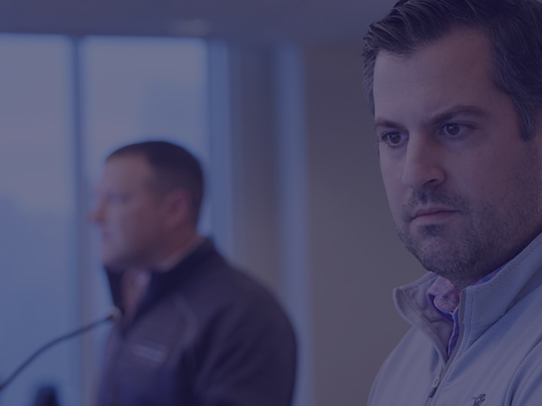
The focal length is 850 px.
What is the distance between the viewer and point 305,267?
4773mm

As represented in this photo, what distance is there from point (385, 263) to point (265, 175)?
0.97 metres

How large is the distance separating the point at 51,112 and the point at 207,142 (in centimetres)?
92

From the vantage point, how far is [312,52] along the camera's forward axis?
4761 mm

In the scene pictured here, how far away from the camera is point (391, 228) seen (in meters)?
4.12

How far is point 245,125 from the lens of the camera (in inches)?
199

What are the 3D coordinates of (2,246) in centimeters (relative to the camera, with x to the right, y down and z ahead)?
(-149, 24, 473)

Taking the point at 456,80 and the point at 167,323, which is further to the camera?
the point at 167,323

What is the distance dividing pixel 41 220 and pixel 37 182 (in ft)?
0.70

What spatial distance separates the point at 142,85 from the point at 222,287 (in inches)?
121

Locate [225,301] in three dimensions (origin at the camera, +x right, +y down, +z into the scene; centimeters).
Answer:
(-11, 23, 198)

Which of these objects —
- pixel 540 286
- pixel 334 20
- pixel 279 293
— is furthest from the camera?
pixel 279 293

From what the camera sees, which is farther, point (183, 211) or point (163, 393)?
point (183, 211)

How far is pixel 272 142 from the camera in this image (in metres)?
5.11

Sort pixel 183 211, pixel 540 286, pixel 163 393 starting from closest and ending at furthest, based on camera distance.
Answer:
pixel 540 286 < pixel 163 393 < pixel 183 211

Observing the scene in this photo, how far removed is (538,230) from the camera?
0.97 metres

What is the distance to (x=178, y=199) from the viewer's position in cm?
227

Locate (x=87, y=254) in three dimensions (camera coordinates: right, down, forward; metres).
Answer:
(-1.05, 0.30, 4.87)

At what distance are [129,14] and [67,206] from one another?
51.1 inches

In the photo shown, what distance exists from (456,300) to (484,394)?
21cm

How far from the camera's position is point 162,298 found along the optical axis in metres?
2.12

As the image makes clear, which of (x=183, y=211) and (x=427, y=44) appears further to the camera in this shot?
(x=183, y=211)

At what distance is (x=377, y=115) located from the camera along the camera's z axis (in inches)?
39.7
